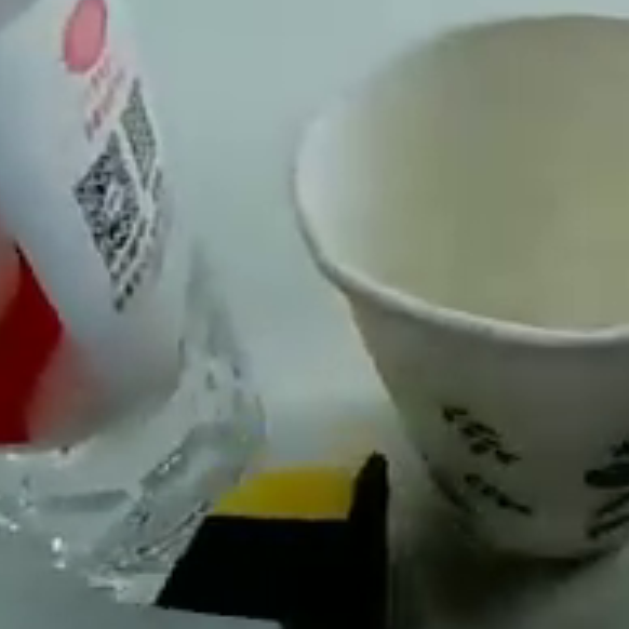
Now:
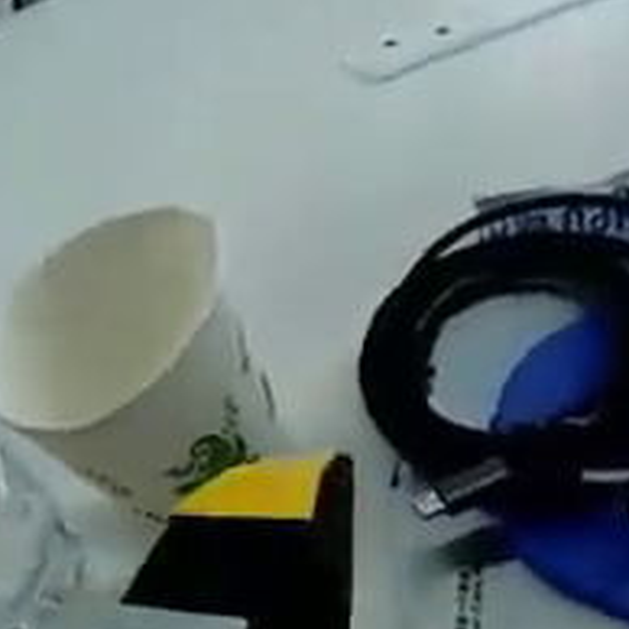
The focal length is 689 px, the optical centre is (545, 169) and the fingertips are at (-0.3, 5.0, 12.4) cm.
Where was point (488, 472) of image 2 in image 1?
out of view
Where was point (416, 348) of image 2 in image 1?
out of view
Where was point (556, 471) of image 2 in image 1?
out of view
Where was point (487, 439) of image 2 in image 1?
out of view
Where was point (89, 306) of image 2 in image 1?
[478, 137]
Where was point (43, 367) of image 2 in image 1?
[388, 198]
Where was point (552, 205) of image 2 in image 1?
out of view
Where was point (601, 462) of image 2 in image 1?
out of view
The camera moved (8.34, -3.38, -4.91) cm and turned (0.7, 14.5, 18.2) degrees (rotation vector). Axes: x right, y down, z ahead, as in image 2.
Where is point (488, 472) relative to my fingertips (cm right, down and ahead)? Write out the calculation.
Match in image 1: out of view, so can't triangulate
Estimated depth: about 15.1 cm
Right of the camera: about -1.4 cm
Down from the camera: about 7.2 cm
Offset = (right, down, depth) - fingertips = (-1.4, 7.2, 15.1) - (-0.3, 5.0, 12.4) = (-1.1, 2.2, 2.7) cm
Is that point where the fingertips would close? no
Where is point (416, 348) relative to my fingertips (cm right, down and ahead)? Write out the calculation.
Match in image 1: out of view, so can't triangulate
Estimated depth: about 20.7 cm
Right of the camera: about -4.0 cm
Down from the camera: about 5.6 cm
Offset = (right, down, depth) - fingertips = (-4.0, 5.6, 20.7) - (-0.3, 5.0, 12.4) = (-3.7, 0.6, 8.3) cm
Is that point where the fingertips would close? no
